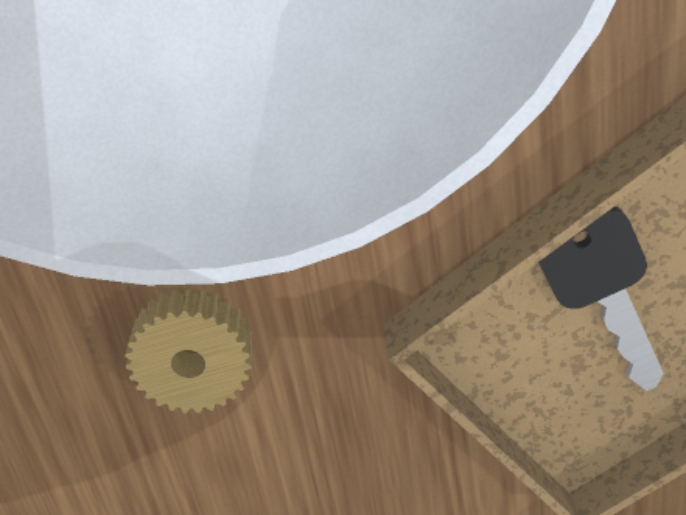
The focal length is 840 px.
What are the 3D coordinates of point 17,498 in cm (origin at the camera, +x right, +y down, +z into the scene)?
(-8.6, 6.4, 21.6)

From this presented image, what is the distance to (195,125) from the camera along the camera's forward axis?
0.155 m

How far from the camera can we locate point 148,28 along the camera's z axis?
0.156m

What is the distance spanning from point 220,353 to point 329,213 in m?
0.057

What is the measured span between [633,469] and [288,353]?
0.091 meters

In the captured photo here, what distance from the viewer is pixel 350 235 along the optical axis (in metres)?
0.140

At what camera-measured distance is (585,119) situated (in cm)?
17.4

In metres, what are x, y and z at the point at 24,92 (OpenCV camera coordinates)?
(-0.058, -0.030, 0.149)

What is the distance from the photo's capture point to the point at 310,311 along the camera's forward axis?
0.193 m

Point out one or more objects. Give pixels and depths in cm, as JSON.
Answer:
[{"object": "gear", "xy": [187, 369], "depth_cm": 19.1}, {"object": "tray", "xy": [685, 304], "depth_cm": 19.4}, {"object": "key", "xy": [605, 283], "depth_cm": 18.7}]

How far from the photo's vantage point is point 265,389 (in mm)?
203

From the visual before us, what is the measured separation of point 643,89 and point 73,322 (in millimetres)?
133

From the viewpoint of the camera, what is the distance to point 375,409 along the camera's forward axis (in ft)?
0.683

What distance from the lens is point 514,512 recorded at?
0.748 ft
